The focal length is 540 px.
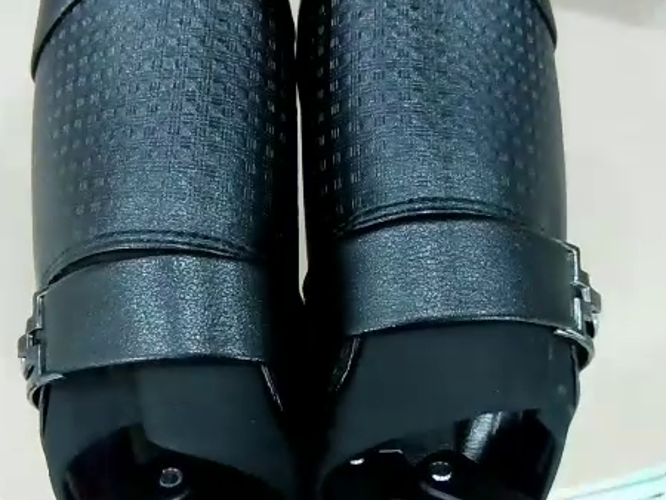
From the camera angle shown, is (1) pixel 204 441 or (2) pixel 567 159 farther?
(2) pixel 567 159

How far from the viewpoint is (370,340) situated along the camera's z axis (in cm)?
10.6

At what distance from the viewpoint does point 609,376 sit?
13.19 inches

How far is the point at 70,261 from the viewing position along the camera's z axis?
4.13 inches

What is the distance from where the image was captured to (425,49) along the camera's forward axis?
0.111 meters

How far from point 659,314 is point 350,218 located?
12.76 inches

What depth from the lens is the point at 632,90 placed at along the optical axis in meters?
0.308

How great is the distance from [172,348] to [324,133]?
0.059 meters

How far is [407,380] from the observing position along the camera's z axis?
102 mm

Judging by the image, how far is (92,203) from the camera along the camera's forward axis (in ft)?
0.344

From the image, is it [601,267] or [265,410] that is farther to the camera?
[601,267]

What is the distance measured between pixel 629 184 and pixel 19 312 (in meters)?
0.388

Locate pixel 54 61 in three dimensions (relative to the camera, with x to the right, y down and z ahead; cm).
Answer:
(-6.6, -4.5, 11.1)

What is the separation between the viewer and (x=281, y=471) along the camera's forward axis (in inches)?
3.93

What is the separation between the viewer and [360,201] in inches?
4.47

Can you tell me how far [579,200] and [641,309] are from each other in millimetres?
97

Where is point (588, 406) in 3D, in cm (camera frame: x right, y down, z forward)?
(17.9, 10.8, 33.6)

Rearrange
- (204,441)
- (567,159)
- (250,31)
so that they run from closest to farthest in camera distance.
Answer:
1. (204,441)
2. (250,31)
3. (567,159)

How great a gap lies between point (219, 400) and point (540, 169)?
86 millimetres

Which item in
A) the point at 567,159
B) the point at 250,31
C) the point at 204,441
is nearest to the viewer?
the point at 204,441

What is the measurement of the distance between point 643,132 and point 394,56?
0.282 m

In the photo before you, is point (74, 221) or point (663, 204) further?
point (663, 204)

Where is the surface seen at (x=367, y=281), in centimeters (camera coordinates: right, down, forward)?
(0.7, 0.6, 10.8)
